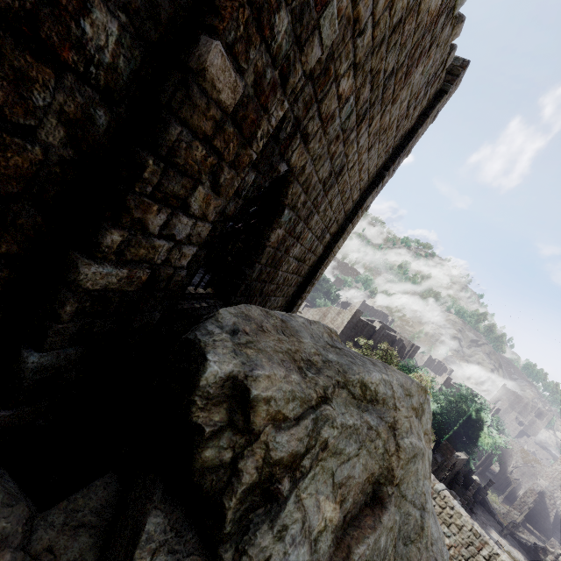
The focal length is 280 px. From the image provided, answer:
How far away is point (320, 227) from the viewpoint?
29.1 feet

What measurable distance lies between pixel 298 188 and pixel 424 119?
7.85 metres

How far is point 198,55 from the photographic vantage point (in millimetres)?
2111

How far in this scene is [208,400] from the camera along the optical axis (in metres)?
2.60

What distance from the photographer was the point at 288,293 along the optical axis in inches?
416

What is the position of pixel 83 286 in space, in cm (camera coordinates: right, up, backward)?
(-167, -5, -238)

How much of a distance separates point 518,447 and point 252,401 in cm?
7989

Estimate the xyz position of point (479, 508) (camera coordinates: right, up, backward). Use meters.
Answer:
(24.51, -28.19, -34.62)

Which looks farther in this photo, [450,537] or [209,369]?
[450,537]

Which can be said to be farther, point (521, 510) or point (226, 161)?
point (521, 510)

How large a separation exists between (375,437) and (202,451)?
2948mm

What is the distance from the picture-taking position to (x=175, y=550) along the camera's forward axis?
2.32m

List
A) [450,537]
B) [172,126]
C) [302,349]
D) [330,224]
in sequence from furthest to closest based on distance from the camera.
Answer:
[450,537] → [330,224] → [302,349] → [172,126]

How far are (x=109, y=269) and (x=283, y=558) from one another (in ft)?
10.0

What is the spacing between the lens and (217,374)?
8.61 ft

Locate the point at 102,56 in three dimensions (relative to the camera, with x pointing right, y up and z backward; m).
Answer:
(-1.17, 1.47, -1.84)

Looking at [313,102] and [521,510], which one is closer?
[313,102]

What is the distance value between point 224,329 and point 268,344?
1.98 ft

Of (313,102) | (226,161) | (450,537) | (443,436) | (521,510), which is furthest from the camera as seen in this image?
(521,510)

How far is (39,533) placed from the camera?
2.16m

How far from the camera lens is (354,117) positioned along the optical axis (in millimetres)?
5930

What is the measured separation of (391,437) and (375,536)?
1441 millimetres

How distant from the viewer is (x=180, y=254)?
3.27 m
